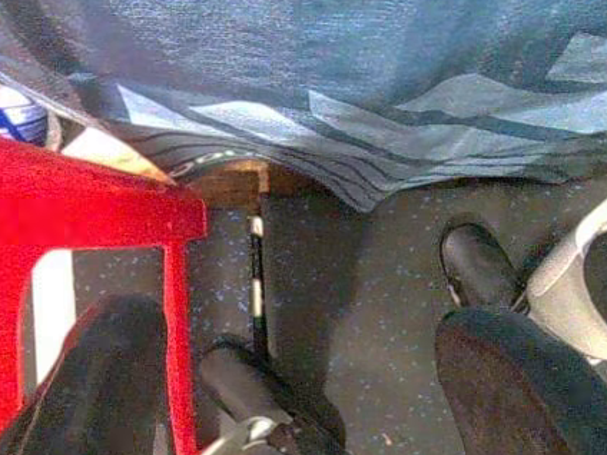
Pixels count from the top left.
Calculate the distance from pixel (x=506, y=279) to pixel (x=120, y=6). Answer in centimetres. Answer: 50.8 centimetres
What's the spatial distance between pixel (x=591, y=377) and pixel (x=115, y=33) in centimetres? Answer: 26.9 centimetres
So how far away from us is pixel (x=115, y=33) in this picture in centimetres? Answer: 28.2 centimetres
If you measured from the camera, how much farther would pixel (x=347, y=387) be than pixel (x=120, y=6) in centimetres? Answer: 39.8 centimetres
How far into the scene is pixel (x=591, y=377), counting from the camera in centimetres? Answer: 7.3 centimetres
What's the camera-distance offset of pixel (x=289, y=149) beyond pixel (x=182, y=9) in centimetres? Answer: 19.1 centimetres
